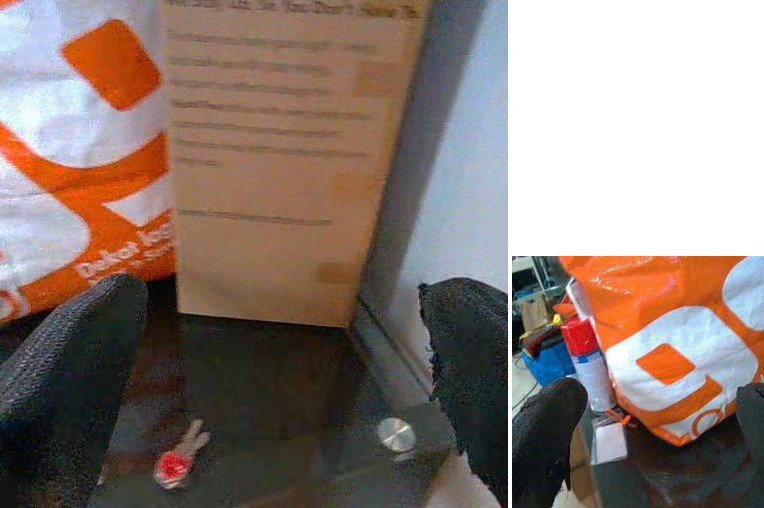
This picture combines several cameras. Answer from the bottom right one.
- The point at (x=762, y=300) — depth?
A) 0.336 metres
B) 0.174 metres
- A)
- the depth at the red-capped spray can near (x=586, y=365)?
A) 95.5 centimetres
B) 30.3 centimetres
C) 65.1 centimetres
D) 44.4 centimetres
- D)
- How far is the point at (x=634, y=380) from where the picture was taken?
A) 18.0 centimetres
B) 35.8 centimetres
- B)
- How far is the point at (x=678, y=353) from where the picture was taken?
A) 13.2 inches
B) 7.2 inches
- A)
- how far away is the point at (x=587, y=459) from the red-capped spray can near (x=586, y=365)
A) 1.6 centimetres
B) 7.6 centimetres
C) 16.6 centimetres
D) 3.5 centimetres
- C)
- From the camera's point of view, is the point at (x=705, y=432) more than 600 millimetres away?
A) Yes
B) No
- B)
